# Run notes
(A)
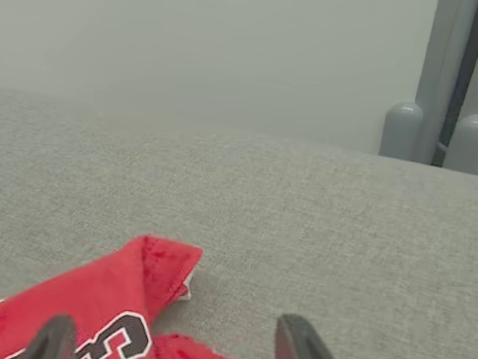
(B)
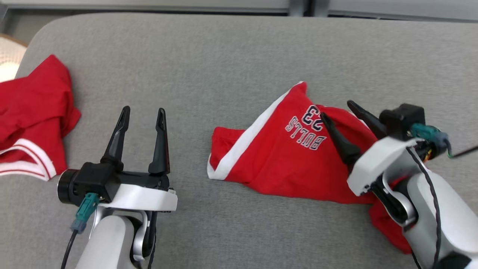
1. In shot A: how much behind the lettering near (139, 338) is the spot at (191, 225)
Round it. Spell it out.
Five inches
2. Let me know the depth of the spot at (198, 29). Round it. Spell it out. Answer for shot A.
Twenty-six inches
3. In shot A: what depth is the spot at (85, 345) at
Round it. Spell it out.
Five inches
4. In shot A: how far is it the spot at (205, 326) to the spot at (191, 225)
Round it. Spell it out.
Three inches
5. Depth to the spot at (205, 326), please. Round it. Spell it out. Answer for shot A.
Eight inches
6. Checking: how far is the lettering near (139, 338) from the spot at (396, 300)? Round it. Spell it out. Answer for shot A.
Five inches
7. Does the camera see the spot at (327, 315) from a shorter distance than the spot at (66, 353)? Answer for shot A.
No
